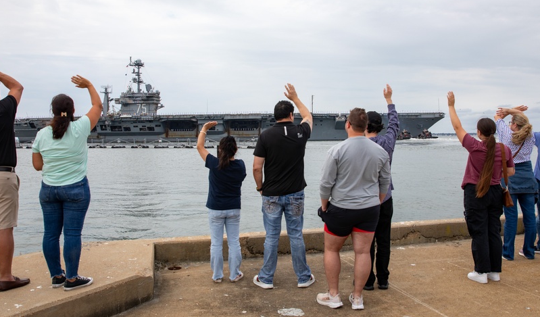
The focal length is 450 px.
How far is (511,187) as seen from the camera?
4310 mm

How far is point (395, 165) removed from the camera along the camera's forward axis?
36.5 metres

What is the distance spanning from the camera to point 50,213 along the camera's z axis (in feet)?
9.62

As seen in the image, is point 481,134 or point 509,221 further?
point 509,221

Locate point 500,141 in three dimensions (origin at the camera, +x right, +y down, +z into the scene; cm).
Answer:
(214, -16, 411)

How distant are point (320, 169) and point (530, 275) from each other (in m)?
28.0

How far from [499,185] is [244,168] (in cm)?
211

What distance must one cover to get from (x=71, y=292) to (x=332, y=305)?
1718 mm

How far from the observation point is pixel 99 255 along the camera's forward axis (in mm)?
3768

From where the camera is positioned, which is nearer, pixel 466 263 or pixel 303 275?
pixel 303 275

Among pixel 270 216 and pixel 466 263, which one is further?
pixel 466 263

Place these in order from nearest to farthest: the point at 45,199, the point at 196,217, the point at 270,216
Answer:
1. the point at 45,199
2. the point at 270,216
3. the point at 196,217

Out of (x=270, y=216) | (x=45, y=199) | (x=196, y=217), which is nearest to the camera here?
(x=45, y=199)

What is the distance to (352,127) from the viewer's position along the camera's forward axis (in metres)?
2.96

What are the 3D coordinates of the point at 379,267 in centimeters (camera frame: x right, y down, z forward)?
(87, 87, 352)

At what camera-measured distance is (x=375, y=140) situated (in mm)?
3548

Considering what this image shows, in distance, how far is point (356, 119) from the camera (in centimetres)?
295

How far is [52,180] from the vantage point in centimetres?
291

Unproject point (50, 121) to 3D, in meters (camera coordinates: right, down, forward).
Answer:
(-1.48, -0.25, 3.04)

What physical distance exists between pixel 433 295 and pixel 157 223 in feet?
34.1

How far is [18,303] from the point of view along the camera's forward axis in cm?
266

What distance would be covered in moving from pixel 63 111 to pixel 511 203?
3.53m

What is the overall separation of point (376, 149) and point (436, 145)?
254 feet
